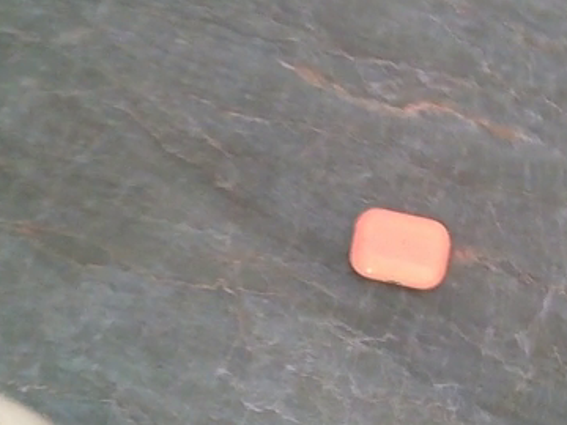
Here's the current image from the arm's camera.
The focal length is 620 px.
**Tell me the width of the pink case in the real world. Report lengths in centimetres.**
6.0

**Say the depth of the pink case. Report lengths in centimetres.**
37.2

